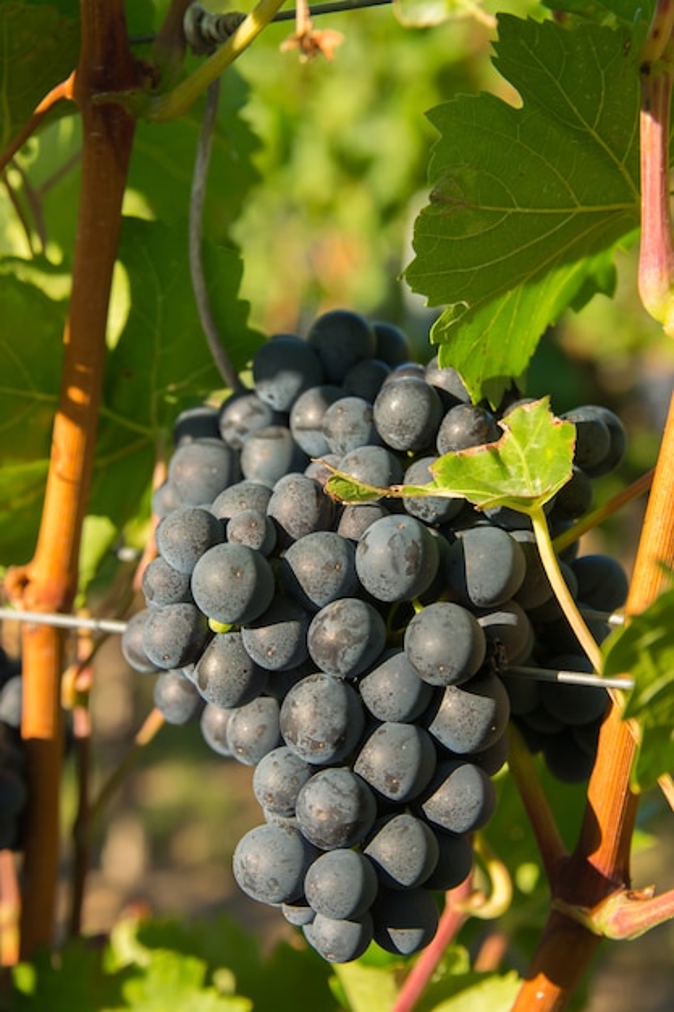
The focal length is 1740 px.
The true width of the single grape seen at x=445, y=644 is 1.6 centimeters.
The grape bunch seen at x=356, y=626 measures 9.8 centimeters across.
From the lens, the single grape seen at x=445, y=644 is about 33.4 centimeters away.
